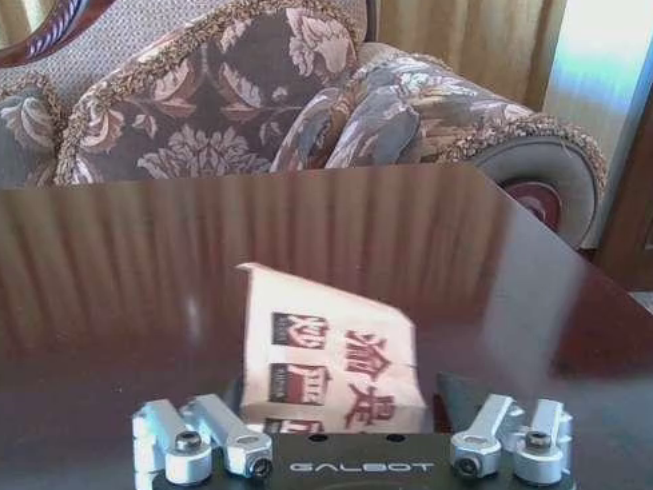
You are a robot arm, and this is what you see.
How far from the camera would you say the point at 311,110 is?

Around 1.109 m

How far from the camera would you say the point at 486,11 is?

Around 2.194 m

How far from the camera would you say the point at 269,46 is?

Around 1.236 m

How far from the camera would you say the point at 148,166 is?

Around 1.232 m

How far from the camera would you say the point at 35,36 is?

Around 1.382 m

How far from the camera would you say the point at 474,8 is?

Around 2.162 m

